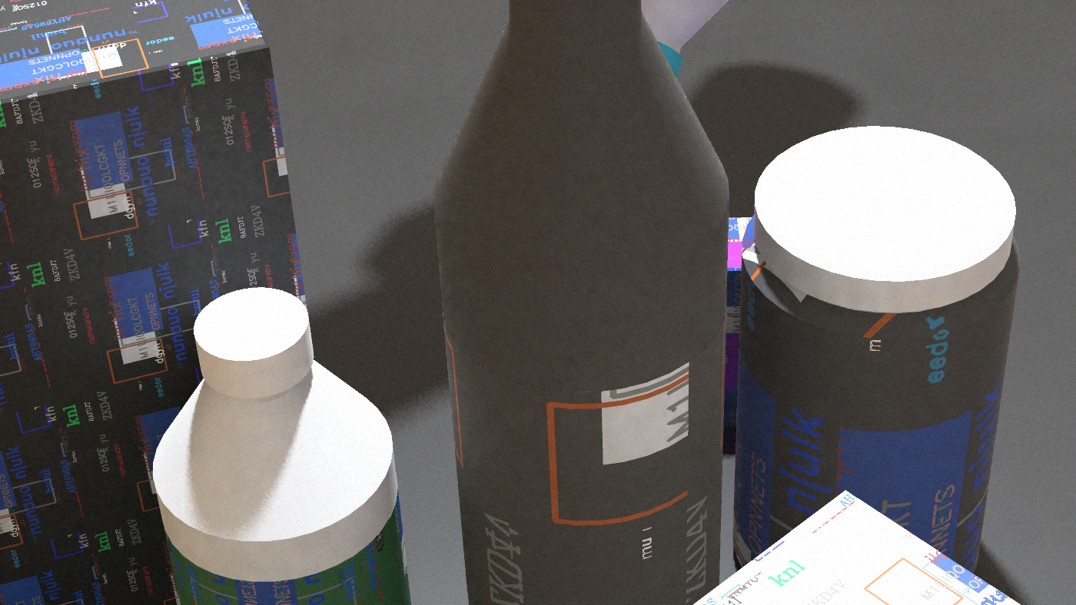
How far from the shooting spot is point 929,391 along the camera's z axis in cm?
57.6

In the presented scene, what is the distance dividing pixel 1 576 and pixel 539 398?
0.200 meters

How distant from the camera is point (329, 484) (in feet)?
1.766

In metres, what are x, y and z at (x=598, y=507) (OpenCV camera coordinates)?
(0.016, 0.055, 0.539)

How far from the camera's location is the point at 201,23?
0.546 m

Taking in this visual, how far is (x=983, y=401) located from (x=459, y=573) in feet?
0.607

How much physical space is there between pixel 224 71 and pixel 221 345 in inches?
2.90

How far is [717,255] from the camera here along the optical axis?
0.512 m

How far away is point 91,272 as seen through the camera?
1.841ft

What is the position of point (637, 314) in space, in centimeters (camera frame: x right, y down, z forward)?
(2.5, 0.3, 50.0)

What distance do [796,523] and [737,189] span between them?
0.241 m

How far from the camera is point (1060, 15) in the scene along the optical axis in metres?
0.926

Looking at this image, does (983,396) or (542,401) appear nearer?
(542,401)

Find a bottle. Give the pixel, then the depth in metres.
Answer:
(277, 471), 0.533 metres

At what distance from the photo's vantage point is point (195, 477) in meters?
0.539

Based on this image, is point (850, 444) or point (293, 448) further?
point (850, 444)

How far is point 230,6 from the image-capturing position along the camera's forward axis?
55.3cm
